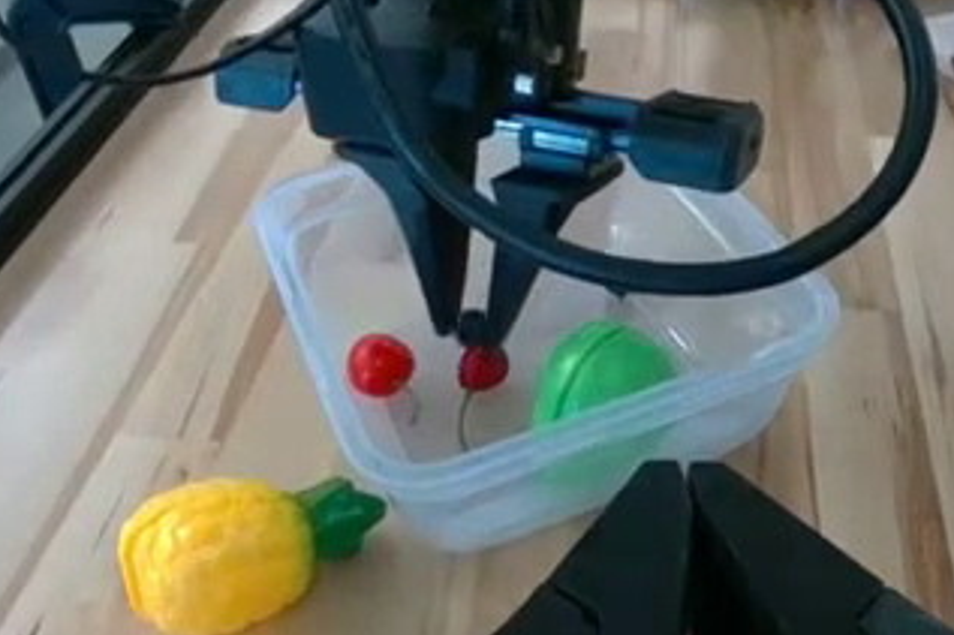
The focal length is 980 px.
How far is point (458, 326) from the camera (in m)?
0.36
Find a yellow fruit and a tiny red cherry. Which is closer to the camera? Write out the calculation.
Yellow fruit: pixel (227, 540), depth ≈ 29.0 cm
Tiny red cherry: pixel (380, 365), depth ≈ 36.3 cm
Depths: 29.0 < 36.3
Closer: yellow fruit
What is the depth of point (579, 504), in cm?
33.4
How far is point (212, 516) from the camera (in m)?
0.29
